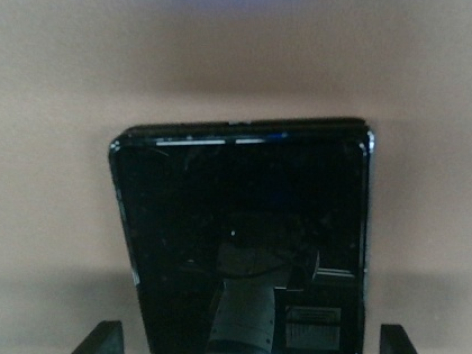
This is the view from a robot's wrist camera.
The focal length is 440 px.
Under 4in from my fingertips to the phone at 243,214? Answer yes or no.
Yes.
